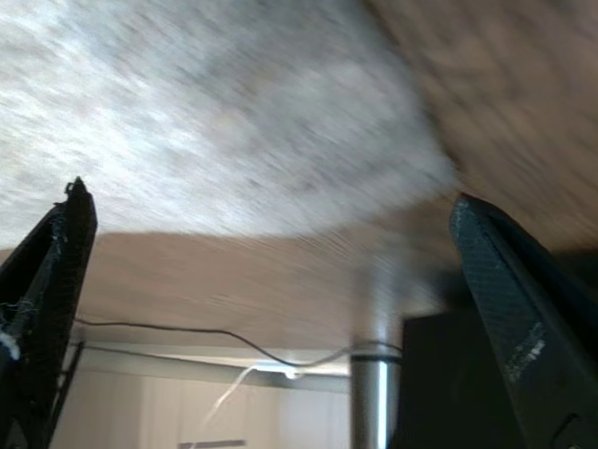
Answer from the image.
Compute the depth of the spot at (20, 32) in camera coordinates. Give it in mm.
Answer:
I'd say 185 millimetres.
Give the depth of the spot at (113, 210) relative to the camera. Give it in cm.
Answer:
Its depth is about 37.0 centimetres.
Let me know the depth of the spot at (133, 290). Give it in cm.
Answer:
Roughly 70.6 centimetres.
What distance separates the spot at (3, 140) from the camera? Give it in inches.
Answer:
The spot at (3, 140) sits about 10.5 inches away.
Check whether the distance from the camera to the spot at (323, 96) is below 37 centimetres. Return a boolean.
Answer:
True
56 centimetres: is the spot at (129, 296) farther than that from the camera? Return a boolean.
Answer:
True
